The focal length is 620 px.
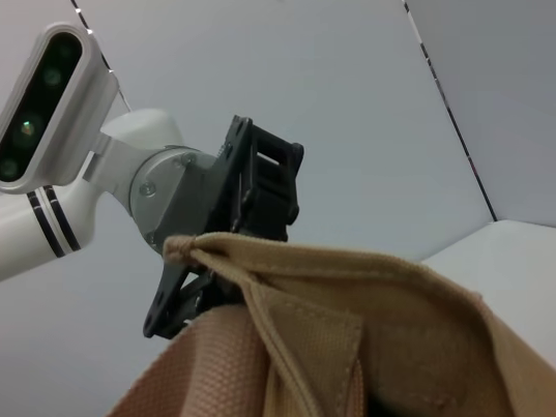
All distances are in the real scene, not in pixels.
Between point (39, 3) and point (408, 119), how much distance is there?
1.682 ft

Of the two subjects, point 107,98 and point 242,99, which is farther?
point 242,99

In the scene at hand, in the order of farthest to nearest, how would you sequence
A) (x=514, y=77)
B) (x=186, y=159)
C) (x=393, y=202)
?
(x=393, y=202) → (x=514, y=77) → (x=186, y=159)

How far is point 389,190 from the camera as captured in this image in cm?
92.2

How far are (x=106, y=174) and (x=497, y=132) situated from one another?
2.167 feet

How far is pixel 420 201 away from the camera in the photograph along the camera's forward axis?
0.935 meters

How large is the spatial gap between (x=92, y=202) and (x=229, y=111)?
43.9cm

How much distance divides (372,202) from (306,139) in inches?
5.38

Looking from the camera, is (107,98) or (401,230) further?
(401,230)

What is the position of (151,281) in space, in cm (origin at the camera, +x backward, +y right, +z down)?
(-85.4, -17.0, 9.9)

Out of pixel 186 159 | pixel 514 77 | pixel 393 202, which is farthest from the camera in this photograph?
pixel 393 202

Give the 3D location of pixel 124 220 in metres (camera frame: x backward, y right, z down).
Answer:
(-0.835, -0.201, 0.016)

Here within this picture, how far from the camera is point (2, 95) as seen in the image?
0.790 meters

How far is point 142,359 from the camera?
86.5cm

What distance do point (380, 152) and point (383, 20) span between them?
0.186 m

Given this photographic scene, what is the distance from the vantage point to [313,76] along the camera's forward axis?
0.874m

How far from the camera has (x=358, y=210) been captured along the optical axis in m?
0.915

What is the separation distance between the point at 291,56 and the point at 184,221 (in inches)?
25.23

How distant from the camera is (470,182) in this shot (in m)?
0.949

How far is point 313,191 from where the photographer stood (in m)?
0.896

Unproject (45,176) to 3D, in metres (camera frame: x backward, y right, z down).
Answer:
(-0.300, -0.109, -0.015)

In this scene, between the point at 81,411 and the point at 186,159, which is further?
the point at 81,411

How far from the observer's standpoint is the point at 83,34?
0.291 metres
